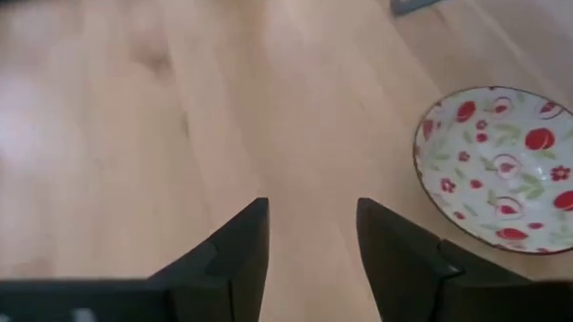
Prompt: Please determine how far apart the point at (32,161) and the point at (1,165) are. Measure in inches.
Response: around 1.3 in

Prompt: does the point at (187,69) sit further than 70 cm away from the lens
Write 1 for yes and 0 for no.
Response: 0

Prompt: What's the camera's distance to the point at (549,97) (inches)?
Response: around 11.3 in

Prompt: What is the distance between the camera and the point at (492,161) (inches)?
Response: around 10.1 in

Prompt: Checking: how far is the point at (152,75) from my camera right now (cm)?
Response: around 34.8 cm

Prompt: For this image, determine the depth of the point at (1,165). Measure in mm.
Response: around 320 mm

